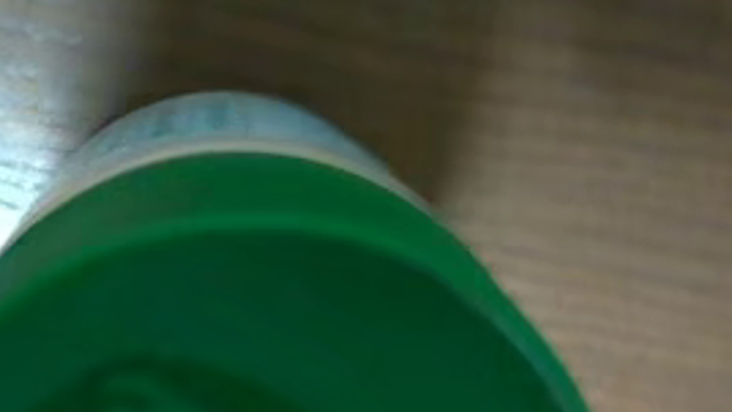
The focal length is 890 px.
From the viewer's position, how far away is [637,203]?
0.167 metres

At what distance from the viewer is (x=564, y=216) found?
0.165m

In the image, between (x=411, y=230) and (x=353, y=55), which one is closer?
(x=411, y=230)

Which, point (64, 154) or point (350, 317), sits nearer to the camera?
point (350, 317)

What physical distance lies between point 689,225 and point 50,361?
0.130 metres

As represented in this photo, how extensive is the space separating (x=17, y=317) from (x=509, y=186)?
0.108 m

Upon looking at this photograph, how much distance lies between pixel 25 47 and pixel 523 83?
0.084 metres

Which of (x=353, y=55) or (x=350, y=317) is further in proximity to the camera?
(x=353, y=55)

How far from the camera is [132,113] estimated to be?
143 mm

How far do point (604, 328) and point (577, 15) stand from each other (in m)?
0.057

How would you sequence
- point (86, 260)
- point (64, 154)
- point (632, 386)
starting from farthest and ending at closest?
point (632, 386) > point (64, 154) > point (86, 260)

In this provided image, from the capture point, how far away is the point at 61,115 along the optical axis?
0.144 m

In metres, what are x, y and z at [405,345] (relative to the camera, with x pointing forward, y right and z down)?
(0.074, 0.003, 0.012)

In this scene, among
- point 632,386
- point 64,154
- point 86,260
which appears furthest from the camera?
point 632,386

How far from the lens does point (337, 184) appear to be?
0.280 ft

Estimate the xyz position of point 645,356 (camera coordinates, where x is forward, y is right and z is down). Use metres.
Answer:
(0.174, 0.051, 0.028)

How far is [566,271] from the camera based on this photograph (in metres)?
0.167

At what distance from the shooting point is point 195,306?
0.231ft

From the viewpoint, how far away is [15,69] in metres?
0.141

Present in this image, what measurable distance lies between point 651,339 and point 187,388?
0.401 feet

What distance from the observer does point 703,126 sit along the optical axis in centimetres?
16.6

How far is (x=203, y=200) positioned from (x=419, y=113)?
86 mm

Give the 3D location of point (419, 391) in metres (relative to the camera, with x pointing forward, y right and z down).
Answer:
(0.075, 0.004, 0.016)
